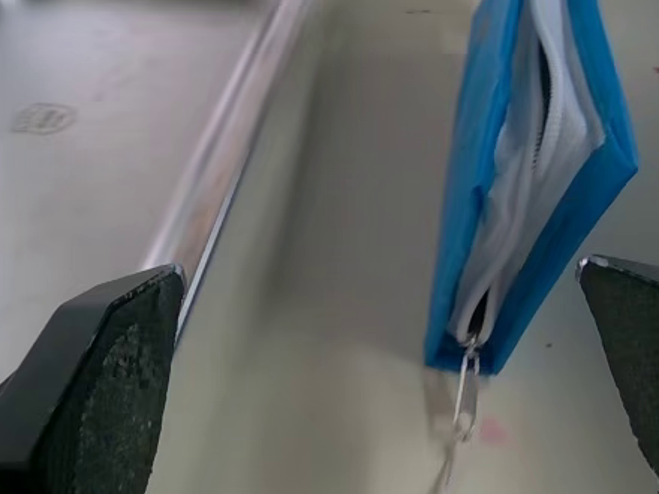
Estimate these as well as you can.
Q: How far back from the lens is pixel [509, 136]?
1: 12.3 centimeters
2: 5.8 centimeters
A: 1: 12.3 centimeters
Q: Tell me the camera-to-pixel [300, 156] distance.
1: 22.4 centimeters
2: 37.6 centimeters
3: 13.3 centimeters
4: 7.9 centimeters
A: 1: 22.4 centimeters
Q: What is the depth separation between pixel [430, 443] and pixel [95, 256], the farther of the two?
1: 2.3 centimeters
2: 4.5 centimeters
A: 2: 4.5 centimeters
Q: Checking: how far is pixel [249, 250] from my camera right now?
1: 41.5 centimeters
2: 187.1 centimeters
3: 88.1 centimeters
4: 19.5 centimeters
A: 4: 19.5 centimeters
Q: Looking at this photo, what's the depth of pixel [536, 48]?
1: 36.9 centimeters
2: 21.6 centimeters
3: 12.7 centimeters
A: 3: 12.7 centimeters
